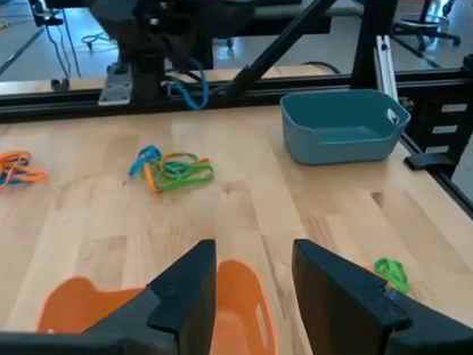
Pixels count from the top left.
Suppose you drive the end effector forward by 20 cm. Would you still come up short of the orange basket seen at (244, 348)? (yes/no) no
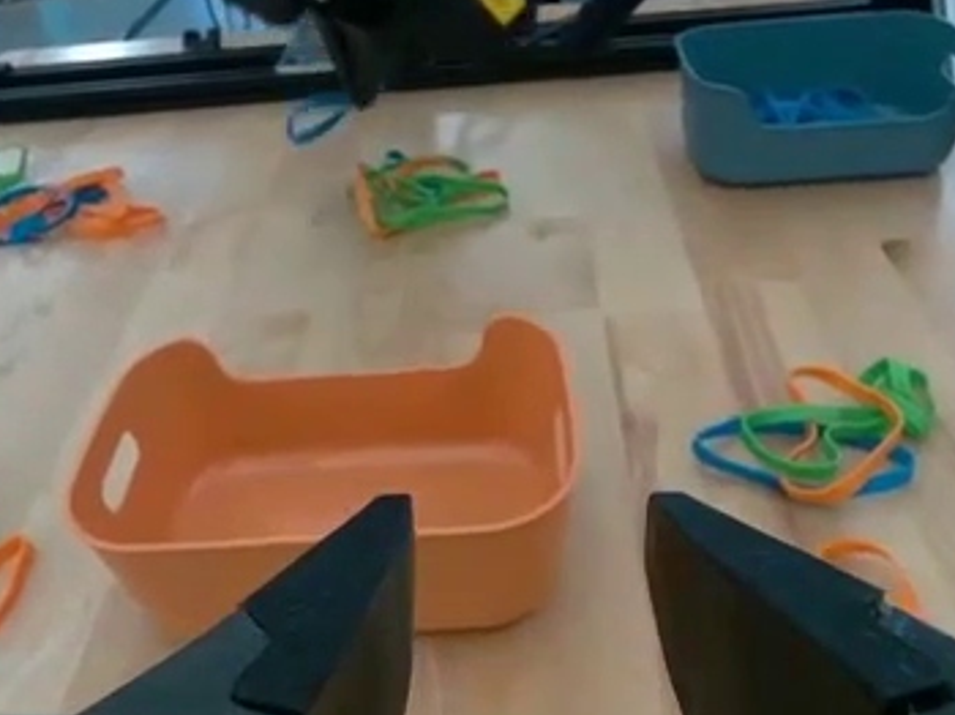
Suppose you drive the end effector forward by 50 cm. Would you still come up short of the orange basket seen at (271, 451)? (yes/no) no
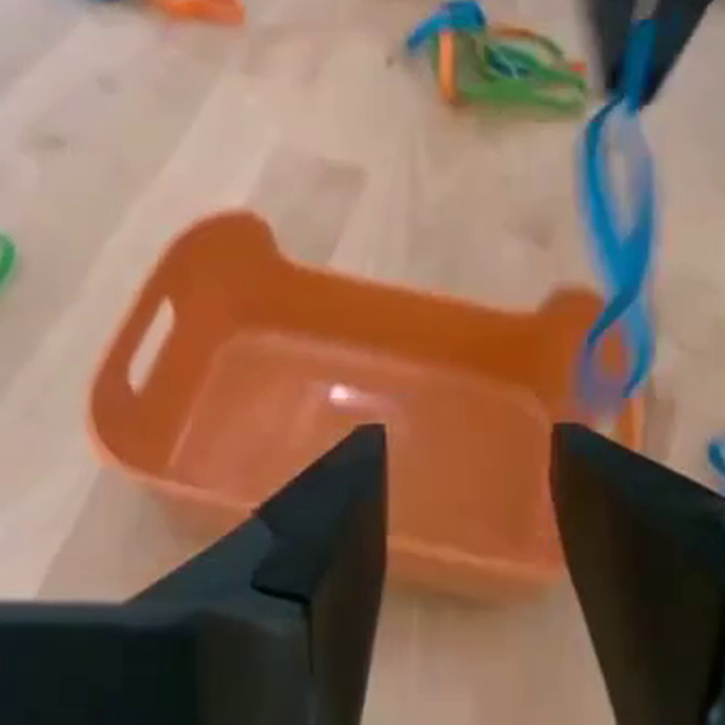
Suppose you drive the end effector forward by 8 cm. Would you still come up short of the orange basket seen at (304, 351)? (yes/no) yes
